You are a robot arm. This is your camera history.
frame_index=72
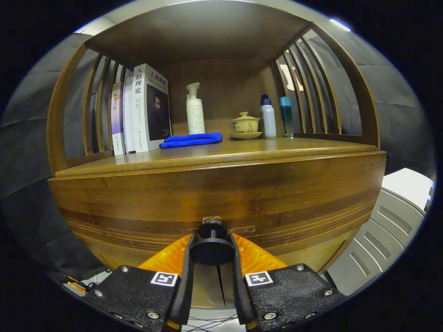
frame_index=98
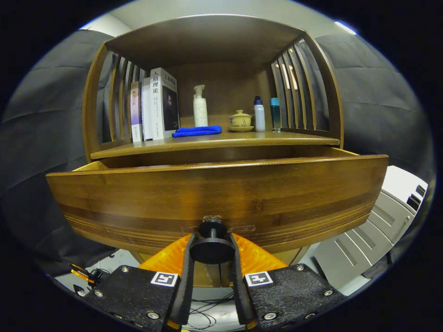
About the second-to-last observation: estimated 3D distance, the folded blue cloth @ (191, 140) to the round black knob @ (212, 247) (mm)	268
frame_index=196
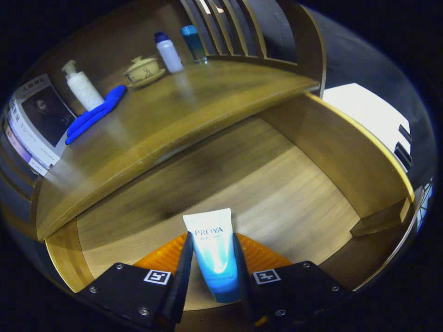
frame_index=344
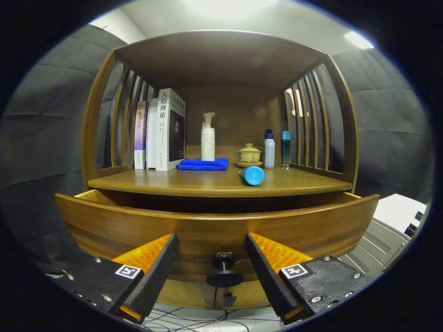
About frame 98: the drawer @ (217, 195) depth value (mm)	122
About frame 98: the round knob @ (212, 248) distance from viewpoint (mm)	96
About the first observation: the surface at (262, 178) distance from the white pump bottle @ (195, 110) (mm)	305
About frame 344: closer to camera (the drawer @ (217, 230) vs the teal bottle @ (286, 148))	drawer
